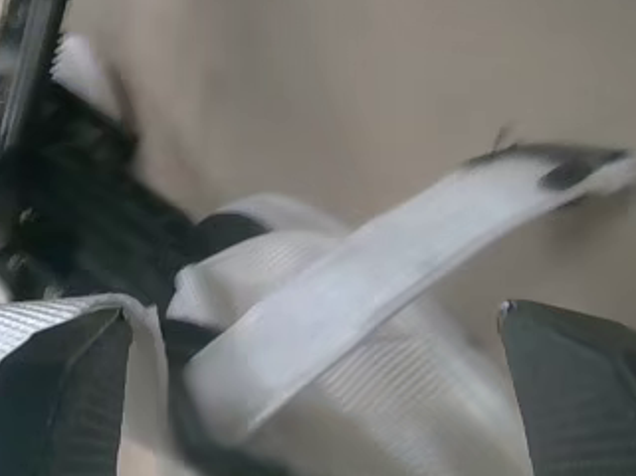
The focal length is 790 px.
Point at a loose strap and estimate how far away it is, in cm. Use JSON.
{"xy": [407, 252], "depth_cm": 10.6}
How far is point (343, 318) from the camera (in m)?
0.10
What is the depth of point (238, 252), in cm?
16.4
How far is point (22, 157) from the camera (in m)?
0.19
